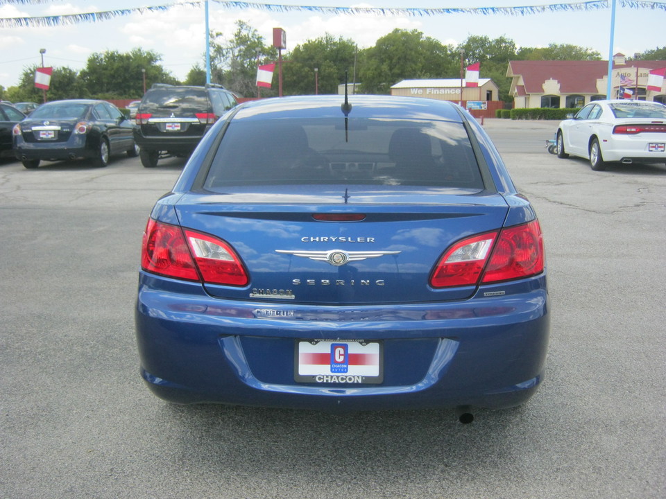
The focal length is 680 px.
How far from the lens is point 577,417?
3285 mm

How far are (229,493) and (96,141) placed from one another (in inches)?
544

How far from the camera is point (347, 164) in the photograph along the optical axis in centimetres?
347

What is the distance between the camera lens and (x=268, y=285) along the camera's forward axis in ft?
8.66

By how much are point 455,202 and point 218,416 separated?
1.57 m

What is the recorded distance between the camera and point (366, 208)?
8.73 feet

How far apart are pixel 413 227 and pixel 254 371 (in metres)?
0.84

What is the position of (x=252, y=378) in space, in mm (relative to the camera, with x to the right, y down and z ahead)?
(-314, 507, 2656)

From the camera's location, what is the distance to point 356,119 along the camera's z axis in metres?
3.53

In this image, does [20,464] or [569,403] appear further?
[569,403]

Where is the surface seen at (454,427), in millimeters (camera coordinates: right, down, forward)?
(572, 841, 3205)

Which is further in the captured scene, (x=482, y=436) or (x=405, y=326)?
(x=482, y=436)

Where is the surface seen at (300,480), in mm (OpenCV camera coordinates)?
(-130, 930, 2727)

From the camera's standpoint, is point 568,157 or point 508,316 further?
point 568,157

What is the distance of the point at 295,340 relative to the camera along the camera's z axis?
102 inches

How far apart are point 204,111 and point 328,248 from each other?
12580 millimetres

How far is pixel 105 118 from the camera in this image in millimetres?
15961

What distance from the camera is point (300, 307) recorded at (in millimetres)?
2613

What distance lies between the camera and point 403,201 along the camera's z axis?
2.74 m

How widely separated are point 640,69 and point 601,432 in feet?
240

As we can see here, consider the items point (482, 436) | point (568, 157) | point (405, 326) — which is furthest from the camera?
point (568, 157)

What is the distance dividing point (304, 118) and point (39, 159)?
12899mm

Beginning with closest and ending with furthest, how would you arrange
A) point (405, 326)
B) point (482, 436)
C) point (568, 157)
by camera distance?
point (405, 326) < point (482, 436) < point (568, 157)
